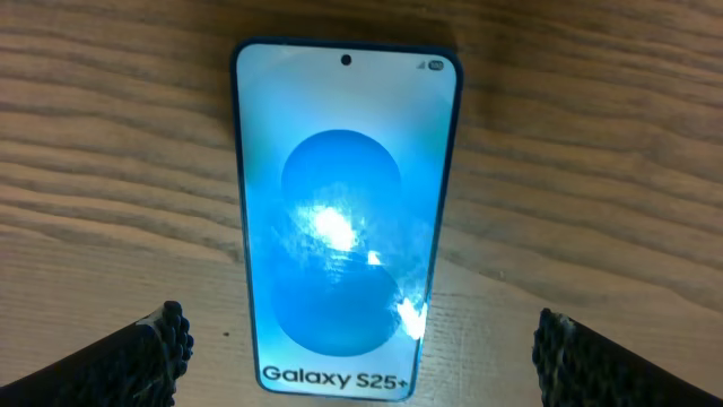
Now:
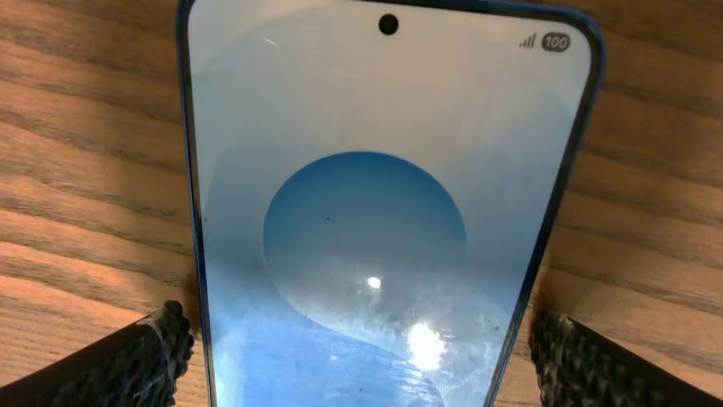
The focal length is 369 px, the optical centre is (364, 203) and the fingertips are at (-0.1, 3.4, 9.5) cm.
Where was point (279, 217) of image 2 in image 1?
[291, 170]
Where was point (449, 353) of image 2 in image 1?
[399, 255]
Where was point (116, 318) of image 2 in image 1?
[185, 250]
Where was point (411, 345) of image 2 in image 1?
[376, 251]
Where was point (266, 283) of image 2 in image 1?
[283, 214]
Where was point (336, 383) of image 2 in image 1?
[330, 281]
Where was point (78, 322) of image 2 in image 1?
[160, 255]
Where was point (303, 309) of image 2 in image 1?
[307, 231]
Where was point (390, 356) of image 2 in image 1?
[363, 259]
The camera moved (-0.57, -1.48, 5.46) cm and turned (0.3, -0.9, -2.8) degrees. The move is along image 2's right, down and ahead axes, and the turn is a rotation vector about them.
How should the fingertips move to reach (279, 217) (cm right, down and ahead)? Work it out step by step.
Same point in image 1: (291, 170)
Lens distortion: small
Corrected for the turn = (291, 170) rotated by (-0.3, 0.9, 2.8) degrees = (299, 169)
Disparity in y = 169 - 217 = -48 px
Pixels from centre = 169 - 203 = -34 px
Depth = (focal length * move down - pixels from centre * move ahead) / disparity = (369 * (-1.48) - (-34) * 5.46) / (-48) = (-546.12 - (-185.64)) / (-48) = -360.48 / (-48) = 7.5 cm
Right of the camera = (x - centre x) * depth / focal length = (279 - 364) * 7.5 / 369 = -1.7 cm
Down from the camera = (y - centre y) * depth / focal length = (217 - 203) * 7.5 / 369 = 0.3 cm
From the fingertips = (right, down, depth) - fingertips = (-1.7, 0.3, 7.5) - (-0.1, 3.4, 9.5) = (-1.6, -3.1, -2.0) cm
If I closed now, would that point be between the fingertips? no
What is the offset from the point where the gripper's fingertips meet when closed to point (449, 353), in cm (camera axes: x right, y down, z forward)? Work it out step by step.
Same point in image 1: (399, 255)
Lens distortion: small
Corrected for the turn = (399, 255) rotated by (-0.3, 0.9, 2.8) degrees = (402, 259)
Disparity in y = 259 - 353 = -94 px
Pixels from centre = 259 - 203 = 56 px
Depth = (focal length * move down - pixels from centre * move ahead) / disparity = (369 * (-1.48) - 56 * 5.46) / (-94) = (-546.12 - 305.76) / (-94) = -851.88 / (-94) = 9.1 cm
Right of the camera = (x - centre x) * depth / focal length = (449 - 364) * 9.1 / 369 = 2.1 cm
Down from the camera = (y - centre y) * depth / focal length = (353 - 203) * 9.1 / 369 = 3.7 cm
From the fingertips = (right, down, depth) - fingertips = (2.1, 3.7, 9.1) - (-0.1, 3.4, 9.5) = (2.2, 0.3, -0.4) cm
If I closed now, would that point be between the fingertips? maybe
